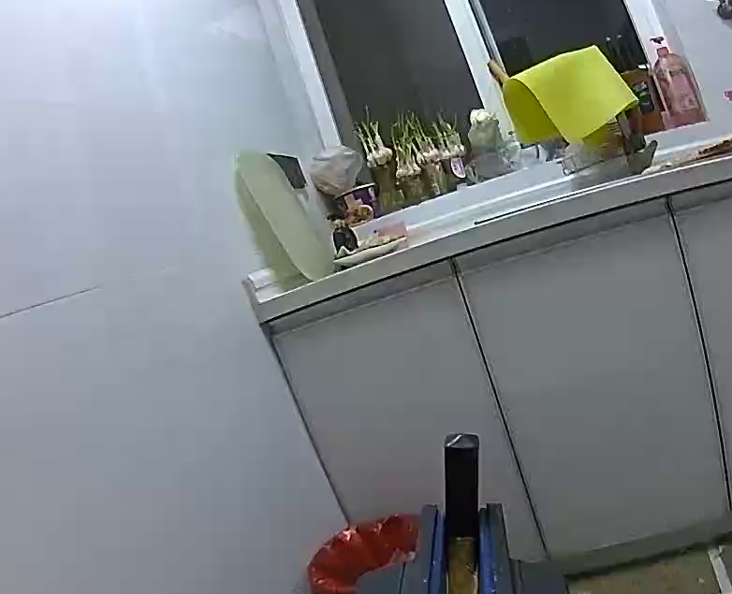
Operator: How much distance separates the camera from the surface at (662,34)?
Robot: 135.9 centimetres
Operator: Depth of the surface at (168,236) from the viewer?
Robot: 95.0 centimetres
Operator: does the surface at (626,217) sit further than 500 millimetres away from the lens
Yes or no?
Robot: Yes
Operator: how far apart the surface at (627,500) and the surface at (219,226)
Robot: 95.8 centimetres
